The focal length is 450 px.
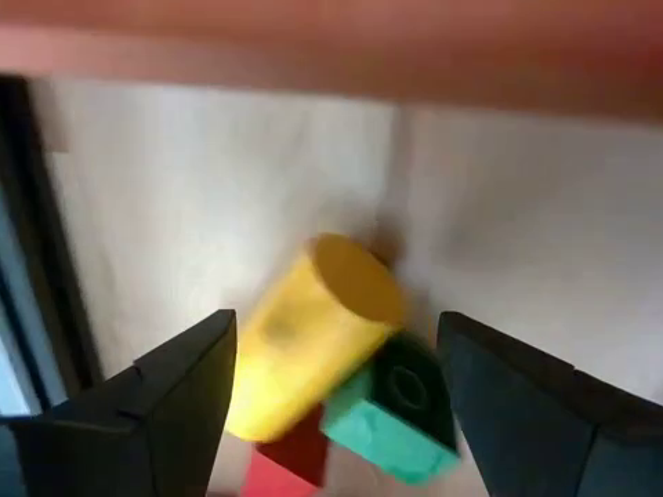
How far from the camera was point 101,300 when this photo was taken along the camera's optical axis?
0.480 feet

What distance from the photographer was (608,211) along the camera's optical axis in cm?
11.0

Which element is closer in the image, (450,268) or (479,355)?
(479,355)

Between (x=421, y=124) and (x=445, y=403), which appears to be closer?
(x=421, y=124)

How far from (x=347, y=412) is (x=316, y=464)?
0.029m

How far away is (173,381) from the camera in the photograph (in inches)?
2.62

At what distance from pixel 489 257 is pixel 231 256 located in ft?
0.235

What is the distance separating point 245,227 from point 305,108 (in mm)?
38

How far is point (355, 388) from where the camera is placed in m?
0.117

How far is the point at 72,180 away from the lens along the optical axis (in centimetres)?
12.4

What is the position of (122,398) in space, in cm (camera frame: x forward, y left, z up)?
(6.1, 3.0, -2.1)

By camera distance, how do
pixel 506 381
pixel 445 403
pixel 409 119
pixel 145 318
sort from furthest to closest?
pixel 145 318
pixel 445 403
pixel 409 119
pixel 506 381

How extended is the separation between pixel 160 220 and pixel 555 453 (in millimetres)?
109

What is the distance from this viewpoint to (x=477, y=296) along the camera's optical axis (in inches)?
4.99

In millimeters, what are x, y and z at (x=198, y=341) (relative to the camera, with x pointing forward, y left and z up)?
(83, 25, -18)

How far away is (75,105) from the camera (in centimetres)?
11.2

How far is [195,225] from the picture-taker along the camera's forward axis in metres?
0.127

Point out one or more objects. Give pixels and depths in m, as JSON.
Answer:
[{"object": "red brick", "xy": [283, 463], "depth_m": 0.125}, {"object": "yellow cylinder", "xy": [316, 325], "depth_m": 0.102}, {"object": "green brick", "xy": [398, 406], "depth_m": 0.114}]
